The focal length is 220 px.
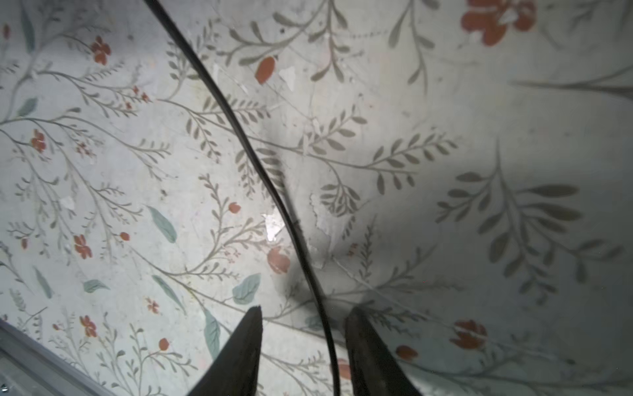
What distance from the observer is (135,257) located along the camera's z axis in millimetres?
140

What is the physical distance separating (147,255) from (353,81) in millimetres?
148

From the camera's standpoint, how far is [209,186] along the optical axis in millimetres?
113

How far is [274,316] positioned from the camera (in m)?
0.113

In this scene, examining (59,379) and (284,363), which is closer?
(284,363)

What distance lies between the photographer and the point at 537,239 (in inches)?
2.89

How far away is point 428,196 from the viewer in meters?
0.082

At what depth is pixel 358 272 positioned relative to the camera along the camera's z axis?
9.5 centimetres

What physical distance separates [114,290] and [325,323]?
0.492ft

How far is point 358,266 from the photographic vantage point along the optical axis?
3.73 inches

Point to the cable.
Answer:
[253, 154]

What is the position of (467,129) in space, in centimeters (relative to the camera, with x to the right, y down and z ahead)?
(5.5, -2.0, 7.5)

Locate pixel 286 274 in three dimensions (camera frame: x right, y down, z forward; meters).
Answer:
(-0.009, 0.037, 0.107)

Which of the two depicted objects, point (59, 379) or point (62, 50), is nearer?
point (62, 50)

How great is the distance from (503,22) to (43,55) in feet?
0.773

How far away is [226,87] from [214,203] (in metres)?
0.053

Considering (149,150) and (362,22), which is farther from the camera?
(149,150)

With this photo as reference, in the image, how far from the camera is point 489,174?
2.94 inches
